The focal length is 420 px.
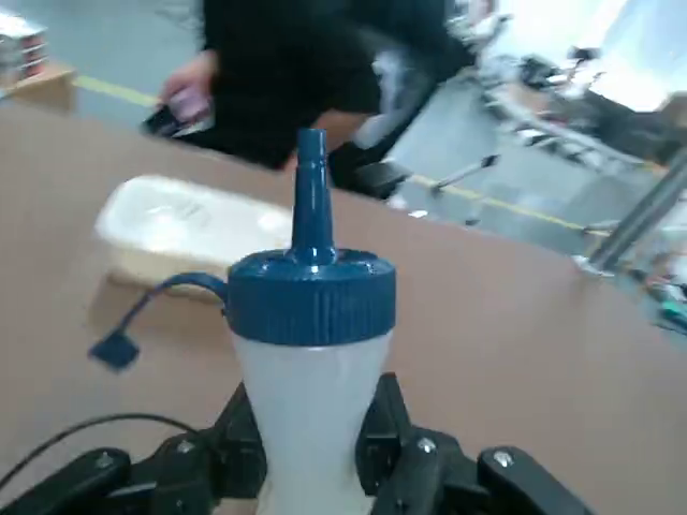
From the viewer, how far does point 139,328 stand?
38.8cm

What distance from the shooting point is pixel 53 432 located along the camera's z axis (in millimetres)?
297

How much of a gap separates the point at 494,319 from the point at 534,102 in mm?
2153

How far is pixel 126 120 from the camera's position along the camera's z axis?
225.3cm

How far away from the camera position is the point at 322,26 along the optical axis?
0.898 meters

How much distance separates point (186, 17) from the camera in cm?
371.7

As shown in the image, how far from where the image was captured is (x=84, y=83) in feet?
7.818

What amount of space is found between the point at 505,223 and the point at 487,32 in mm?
3731

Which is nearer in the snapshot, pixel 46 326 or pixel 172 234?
pixel 46 326

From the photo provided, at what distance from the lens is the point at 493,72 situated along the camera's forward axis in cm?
554.7

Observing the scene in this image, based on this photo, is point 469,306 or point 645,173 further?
point 645,173

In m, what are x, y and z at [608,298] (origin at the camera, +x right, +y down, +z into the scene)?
(0.509, 0.072, 0.803)

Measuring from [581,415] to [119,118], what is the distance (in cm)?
251.2

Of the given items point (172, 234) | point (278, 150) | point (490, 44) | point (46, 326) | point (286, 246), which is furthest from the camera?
point (490, 44)

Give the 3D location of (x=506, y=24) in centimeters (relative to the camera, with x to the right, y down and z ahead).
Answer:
(207.0, -309.3, 534.7)

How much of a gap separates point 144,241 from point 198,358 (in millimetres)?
122

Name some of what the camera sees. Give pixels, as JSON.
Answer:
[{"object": "transparent sauce bottle", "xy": [311, 376]}]

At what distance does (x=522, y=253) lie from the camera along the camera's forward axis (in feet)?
2.683
